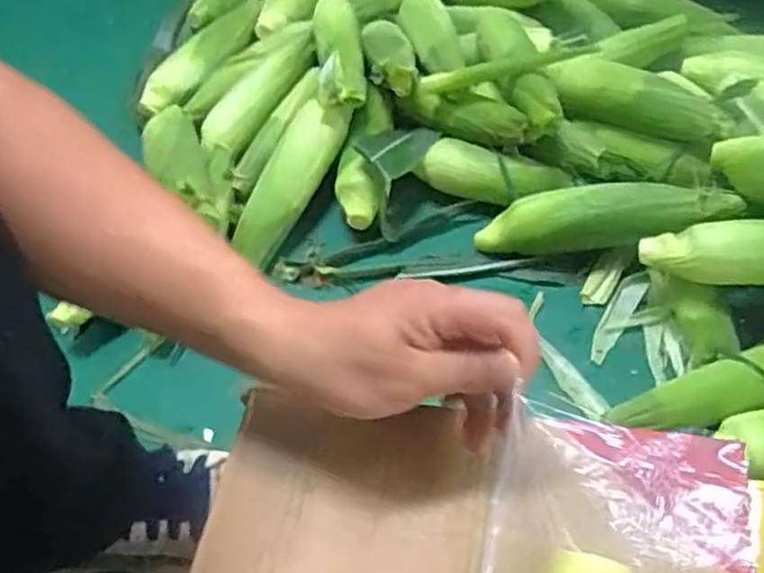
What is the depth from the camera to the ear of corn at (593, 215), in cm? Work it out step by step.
Edges: (474, 235), (746, 208)
Physical size across the view ≈ 26.9 cm
Apparent size = √((746 − 474)² + (235 − 208)²) = 273 px
Focal length ≈ 690 px
Distance = focal length × physical size / apparent size = 690 × 26.9 / 273 = 68.0 cm
